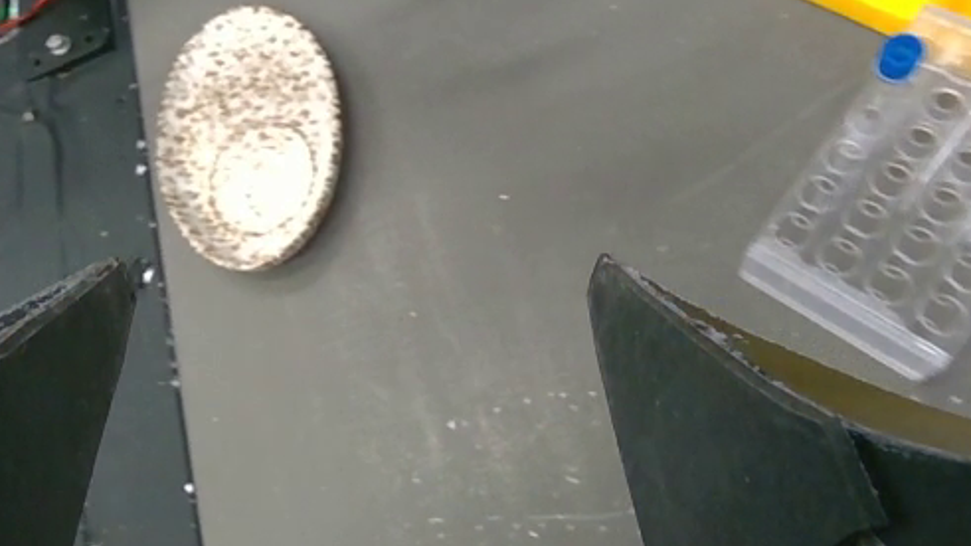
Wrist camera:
Turned upside down, would this picture show the blue-capped vial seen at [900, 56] on the gripper's left?
Yes
Which side of the image centre has room free of the round speckled plate seen at [250, 111], left or right?
Right
If I draw an arrow from the gripper to the blue-capped vial, does it point left or right?
Right
